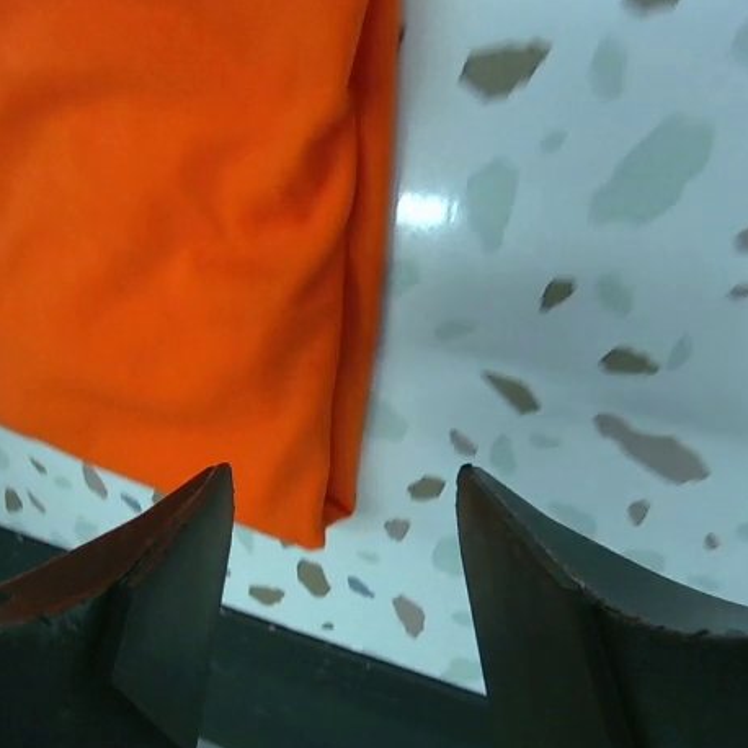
fingertips to the orange t-shirt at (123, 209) along approach axis = 7.9 centimeters
sideways move to the orange t-shirt = Left 6.5 centimeters
